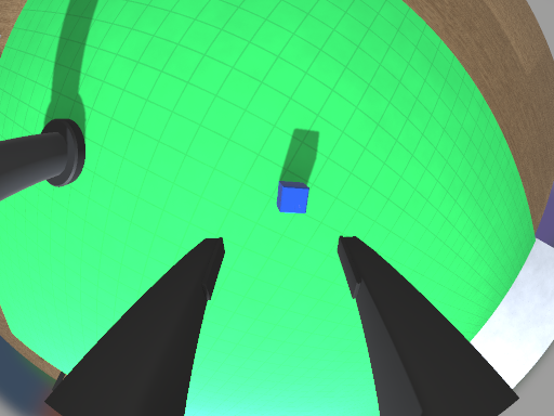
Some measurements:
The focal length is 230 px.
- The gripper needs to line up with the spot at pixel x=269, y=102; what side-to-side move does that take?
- left: 0.011 meters
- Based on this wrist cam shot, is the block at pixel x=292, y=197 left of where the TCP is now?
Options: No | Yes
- No
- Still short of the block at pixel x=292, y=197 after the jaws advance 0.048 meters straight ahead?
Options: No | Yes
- Yes
